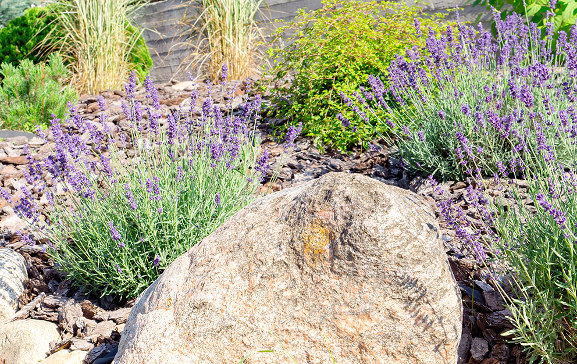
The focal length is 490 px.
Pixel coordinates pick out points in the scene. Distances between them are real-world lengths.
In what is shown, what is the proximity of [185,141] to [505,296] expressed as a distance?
7.41ft

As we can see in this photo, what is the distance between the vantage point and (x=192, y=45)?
7.39 metres

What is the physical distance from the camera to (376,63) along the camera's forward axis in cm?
440

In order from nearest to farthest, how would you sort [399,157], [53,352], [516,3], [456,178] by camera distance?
[53,352] → [456,178] → [399,157] → [516,3]

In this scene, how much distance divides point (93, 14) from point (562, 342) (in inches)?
277

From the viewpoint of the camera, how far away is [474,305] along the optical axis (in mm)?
2176

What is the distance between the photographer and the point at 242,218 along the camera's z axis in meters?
1.90

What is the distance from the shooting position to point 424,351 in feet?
5.24

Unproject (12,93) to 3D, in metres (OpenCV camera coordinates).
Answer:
(-3.63, -1.17, 6.39)

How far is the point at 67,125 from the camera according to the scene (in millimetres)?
5781

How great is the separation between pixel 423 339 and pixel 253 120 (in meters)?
3.70

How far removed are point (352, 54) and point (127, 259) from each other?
9.48 feet

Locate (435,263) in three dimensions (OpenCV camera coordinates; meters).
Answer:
(0.48, 0.27, 1.60)

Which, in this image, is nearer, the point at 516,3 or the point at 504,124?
the point at 504,124

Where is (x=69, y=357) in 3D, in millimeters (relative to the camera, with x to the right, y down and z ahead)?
(-1035, 829, 2301)

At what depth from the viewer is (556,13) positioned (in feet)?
15.1

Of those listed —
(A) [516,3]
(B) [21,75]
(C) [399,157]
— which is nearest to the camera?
(C) [399,157]

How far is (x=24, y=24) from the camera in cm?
855

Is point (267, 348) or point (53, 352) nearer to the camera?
point (267, 348)

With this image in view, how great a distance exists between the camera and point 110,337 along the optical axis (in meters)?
2.38

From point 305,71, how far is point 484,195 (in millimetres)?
2608

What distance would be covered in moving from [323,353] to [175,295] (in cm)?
56

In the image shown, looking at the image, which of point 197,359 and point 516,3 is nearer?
point 197,359
